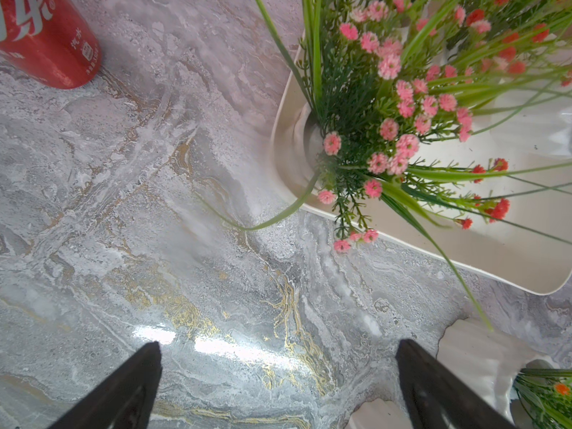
**Question:** Gripper-to-pink plant seen at (388, 127) alignment offset, please. Use centimetres. Just the number. Use signs: + is right and down.
**Answer:** (5.7, -6.8)

**Question:** from the fingertips, is the red can under 51 centimeters away
**Answer:** Yes.

**Question:** Along the line the hand is pointing, how far ahead of the fingertips does the pink plant seen at (388, 127) lie (centimetres)? Just the number.
**Answer:** 7.3

